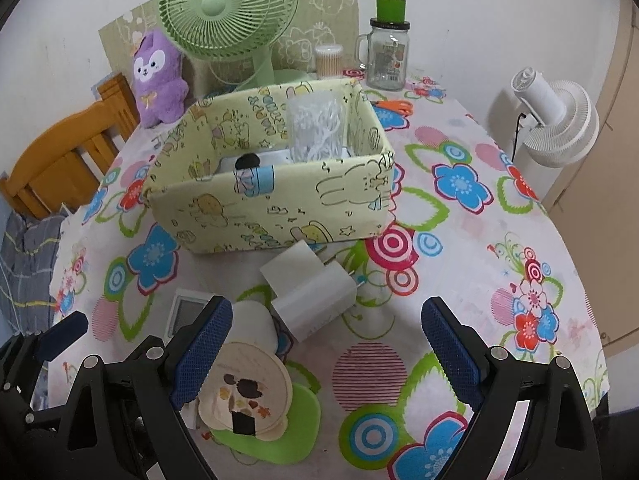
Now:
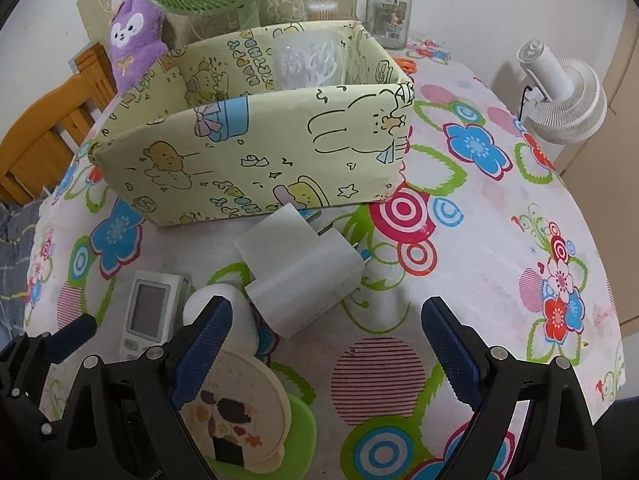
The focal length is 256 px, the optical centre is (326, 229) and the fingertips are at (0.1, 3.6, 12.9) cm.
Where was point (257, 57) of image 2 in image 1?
[273, 111]
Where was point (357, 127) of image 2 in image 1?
[351, 187]
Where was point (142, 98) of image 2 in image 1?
[179, 147]
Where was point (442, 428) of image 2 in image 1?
[421, 418]
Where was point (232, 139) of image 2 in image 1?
[261, 195]
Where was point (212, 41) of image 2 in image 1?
[234, 96]
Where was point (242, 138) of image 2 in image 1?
[269, 195]
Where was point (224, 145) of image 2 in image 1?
[255, 199]
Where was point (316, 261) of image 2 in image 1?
[322, 284]
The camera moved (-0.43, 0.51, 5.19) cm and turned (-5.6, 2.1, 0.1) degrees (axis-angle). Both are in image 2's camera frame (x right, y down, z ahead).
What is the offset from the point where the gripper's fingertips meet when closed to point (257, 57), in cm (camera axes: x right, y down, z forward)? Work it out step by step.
Match in image 1: (273, 111)
Lens distortion: too large to triangulate
Estimated depth ≈ 20.1 cm
Right of the camera ≈ -6.7 cm
Down from the camera ≈ -16.7 cm
Offset = (right, down, depth) - fingertips = (-6.7, -16.7, 20.1) - (0.1, 3.6, 12.9) = (-6.8, -20.3, 7.2) cm
Would the fingertips close on that exact spot? no
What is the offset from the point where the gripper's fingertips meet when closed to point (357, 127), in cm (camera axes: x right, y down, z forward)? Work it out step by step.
Match in image 1: (351, 187)
Lens distortion: too large to triangulate
Estimated depth ≈ 12.2 cm
Right of the camera ≈ 1.6 cm
Down from the camera ≈ -5.1 cm
Offset = (right, down, depth) - fingertips = (1.6, -5.1, 12.2) - (0.1, 3.6, 12.9) = (1.5, -8.7, -0.7) cm
Would the fingertips close on that exact spot? no
